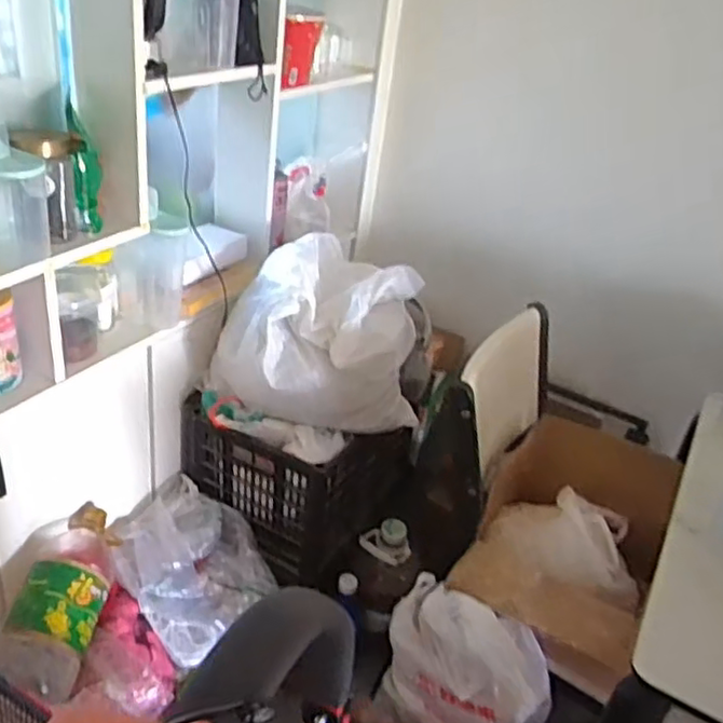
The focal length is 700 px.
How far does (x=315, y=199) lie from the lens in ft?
5.429

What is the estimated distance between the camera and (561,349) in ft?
5.921

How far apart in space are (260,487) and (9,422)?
1.713 ft

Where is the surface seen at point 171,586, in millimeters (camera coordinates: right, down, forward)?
(-370, 433, 1338)

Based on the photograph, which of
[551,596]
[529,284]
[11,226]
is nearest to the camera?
[11,226]

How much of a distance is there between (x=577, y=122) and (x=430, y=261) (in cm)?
68.4

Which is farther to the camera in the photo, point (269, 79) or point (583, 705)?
point (269, 79)

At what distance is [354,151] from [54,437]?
0.990 meters

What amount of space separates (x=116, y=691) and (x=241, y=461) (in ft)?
1.553

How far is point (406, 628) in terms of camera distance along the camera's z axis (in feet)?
4.065

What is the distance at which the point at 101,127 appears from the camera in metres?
1.129

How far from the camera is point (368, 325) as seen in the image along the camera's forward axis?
1.316 metres

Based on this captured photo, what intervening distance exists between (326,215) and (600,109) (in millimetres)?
621

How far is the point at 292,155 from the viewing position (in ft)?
5.680

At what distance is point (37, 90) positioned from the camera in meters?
1.082

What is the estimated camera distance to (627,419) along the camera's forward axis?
164.6 centimetres

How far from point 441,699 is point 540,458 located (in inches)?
17.67

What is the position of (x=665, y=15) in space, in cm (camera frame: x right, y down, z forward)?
(55.0, -63.3, 132.6)

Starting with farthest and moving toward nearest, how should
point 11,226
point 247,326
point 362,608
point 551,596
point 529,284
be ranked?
point 529,284 > point 362,608 > point 247,326 > point 551,596 > point 11,226

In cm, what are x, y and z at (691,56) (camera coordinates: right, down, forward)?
(57.8, -54.1, 129.1)

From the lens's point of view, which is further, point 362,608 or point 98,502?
point 362,608

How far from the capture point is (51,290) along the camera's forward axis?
1053 millimetres

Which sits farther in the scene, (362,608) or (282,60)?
(362,608)
